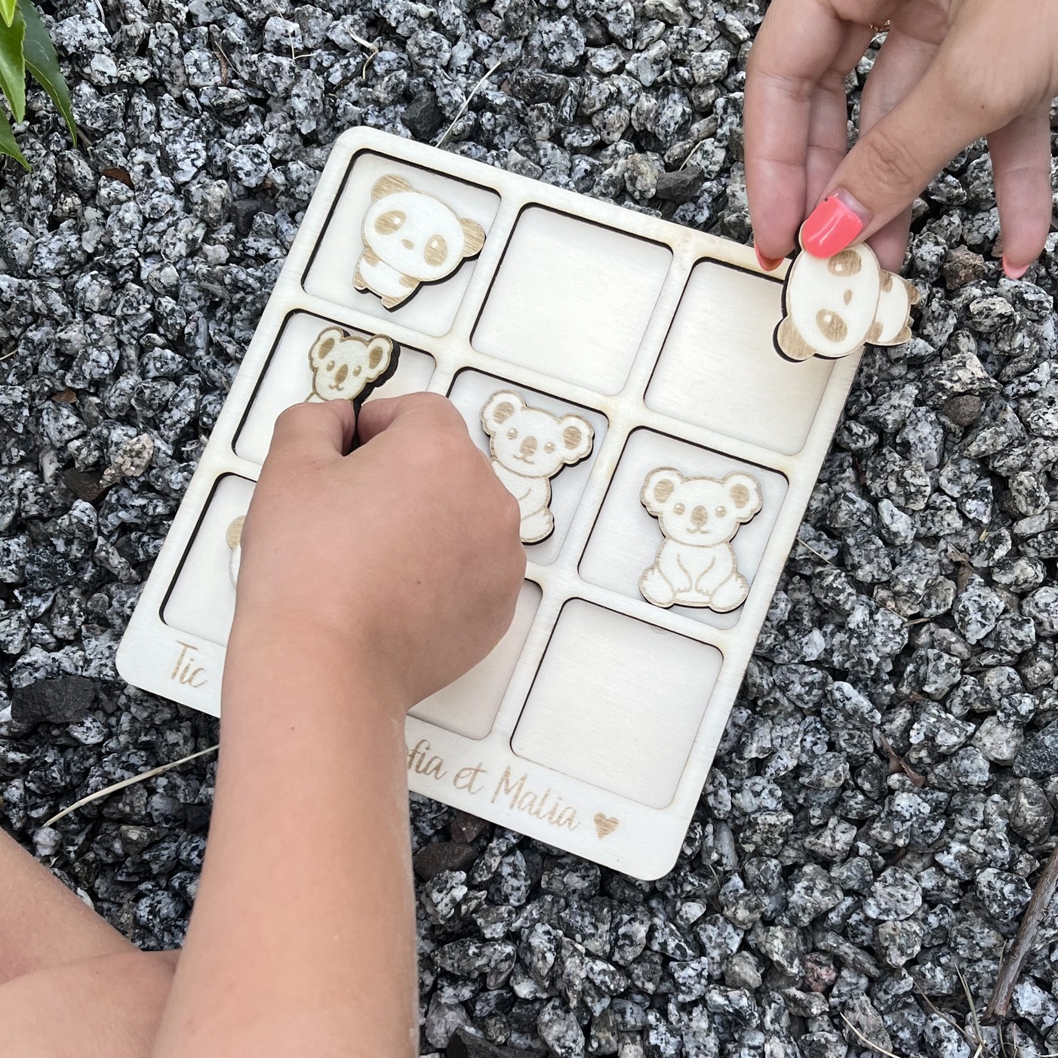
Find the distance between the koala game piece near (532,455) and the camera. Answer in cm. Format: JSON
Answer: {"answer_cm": 39.7}
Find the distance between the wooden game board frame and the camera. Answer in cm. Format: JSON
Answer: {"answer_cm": 39.4}
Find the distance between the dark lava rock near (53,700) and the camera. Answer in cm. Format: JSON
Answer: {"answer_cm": 41.0}
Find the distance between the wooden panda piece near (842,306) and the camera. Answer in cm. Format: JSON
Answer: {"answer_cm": 38.8}
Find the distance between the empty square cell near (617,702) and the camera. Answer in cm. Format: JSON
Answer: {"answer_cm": 39.2}
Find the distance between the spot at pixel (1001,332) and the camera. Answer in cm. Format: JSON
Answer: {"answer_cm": 41.9}
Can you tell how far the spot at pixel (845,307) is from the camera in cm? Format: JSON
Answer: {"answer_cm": 38.7}
